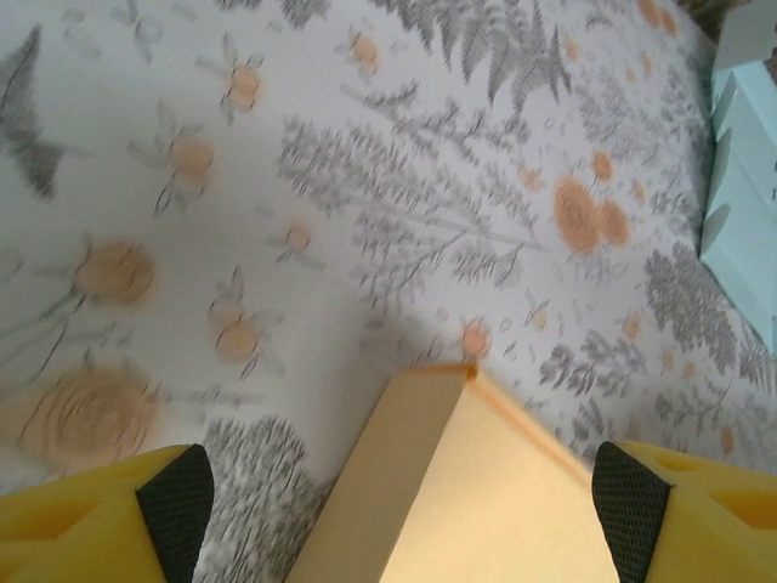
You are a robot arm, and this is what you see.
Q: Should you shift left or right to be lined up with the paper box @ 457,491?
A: Right.
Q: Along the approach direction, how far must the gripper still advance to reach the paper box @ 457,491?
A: 25 millimeters.
